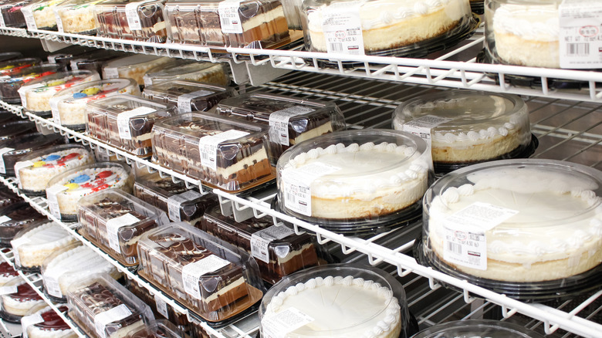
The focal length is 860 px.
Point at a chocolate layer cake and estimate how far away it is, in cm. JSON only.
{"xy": [278, 245], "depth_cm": 170.5}
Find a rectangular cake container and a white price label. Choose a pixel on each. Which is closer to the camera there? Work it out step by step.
Rectangular cake container: at (289, 111), depth ≈ 172.8 cm
White price label: at (471, 233), depth ≈ 117.5 cm
Compare the depths: 117.5 < 172.8
Closer: white price label
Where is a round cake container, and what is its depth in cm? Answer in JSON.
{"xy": [363, 179], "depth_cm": 134.6}
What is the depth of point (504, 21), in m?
1.15
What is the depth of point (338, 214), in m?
1.35
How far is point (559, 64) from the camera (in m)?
1.08
